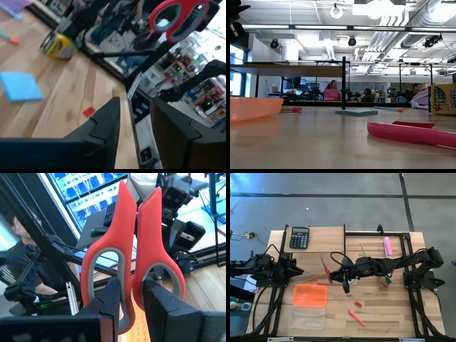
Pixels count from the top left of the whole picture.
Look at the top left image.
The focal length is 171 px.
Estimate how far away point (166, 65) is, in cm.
434.7
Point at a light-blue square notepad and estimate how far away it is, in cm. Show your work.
Position in the image: (20, 85)
Opposite edges: (2, 86), (39, 86)
Apparent span = 39 - 2 = 37 px
Real span ~ 7.9 cm
Depth = focal length * real span / apparent span = 171 * 7.9 / 37 = 36.5 cm
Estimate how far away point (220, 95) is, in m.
4.216
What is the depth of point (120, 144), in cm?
50.8
